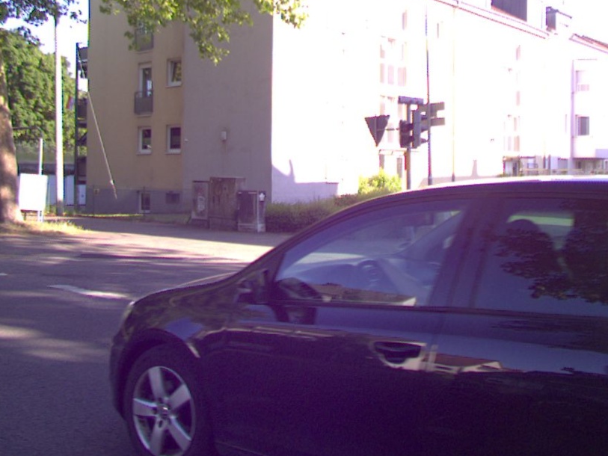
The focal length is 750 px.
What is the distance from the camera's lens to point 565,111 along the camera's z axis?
46.5 metres

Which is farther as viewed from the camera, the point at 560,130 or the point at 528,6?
the point at 560,130

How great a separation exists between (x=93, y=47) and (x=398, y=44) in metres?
14.2

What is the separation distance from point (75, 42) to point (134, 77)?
555cm

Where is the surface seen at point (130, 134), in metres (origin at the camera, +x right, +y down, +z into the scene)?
(-7.58, -4.01, 32.92)

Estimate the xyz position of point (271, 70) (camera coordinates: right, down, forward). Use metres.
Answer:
(-1.07, -5.25, 25.25)

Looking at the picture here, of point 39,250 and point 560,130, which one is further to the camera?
point 560,130

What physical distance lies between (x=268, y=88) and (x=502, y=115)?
19214 mm

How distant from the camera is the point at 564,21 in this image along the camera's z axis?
46.0 metres

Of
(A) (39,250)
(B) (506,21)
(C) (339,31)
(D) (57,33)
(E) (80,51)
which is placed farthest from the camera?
(B) (506,21)

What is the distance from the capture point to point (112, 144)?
111ft

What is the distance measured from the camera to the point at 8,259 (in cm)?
1269

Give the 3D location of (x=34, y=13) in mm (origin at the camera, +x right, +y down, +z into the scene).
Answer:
(-8628, -6722, 23819)

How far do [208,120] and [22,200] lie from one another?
9292mm

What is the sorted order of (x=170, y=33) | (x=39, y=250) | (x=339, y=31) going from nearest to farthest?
(x=39, y=250) < (x=339, y=31) < (x=170, y=33)

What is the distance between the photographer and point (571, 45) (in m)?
46.8

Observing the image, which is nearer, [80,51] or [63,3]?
[63,3]

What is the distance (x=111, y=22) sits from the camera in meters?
33.5

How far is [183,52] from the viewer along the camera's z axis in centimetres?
3025

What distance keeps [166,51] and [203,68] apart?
418 cm

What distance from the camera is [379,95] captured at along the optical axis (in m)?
31.8

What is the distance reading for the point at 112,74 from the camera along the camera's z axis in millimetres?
33665

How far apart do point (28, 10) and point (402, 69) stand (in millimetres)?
16460
